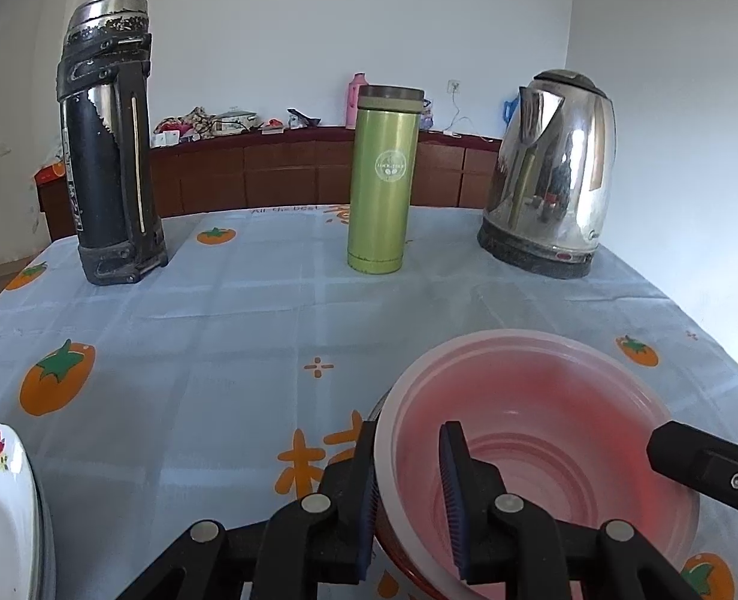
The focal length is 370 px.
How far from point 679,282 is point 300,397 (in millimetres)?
1787

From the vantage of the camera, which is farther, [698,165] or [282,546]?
[698,165]

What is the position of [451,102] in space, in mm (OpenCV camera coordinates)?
(497, -1300, 2112)

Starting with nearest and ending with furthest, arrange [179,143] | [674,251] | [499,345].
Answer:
[499,345] → [674,251] → [179,143]

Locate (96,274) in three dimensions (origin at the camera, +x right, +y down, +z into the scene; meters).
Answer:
(-0.312, -0.038, 0.336)

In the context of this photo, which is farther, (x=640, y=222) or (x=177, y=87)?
(x=177, y=87)

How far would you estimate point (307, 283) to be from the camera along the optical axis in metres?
0.349

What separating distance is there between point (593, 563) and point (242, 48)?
2.568m

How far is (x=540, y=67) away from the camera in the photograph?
6.474 ft

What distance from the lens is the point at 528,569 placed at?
0.161ft

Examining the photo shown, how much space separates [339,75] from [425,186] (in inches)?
36.04

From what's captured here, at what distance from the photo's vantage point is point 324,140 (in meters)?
1.863

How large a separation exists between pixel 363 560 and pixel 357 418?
14.7 cm

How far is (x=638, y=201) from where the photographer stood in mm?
1500

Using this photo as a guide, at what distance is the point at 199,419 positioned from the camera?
20.3 cm

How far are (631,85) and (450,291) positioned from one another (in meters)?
2.082

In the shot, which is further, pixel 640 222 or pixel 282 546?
pixel 640 222

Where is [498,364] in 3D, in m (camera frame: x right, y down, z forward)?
(0.052, 0.025, 0.140)

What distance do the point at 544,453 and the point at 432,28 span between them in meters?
2.500

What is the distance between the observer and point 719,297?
3.331ft

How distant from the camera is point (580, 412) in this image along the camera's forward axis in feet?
0.439

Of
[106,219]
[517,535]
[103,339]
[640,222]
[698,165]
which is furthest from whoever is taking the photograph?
[640,222]

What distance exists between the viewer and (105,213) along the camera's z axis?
0.310 meters
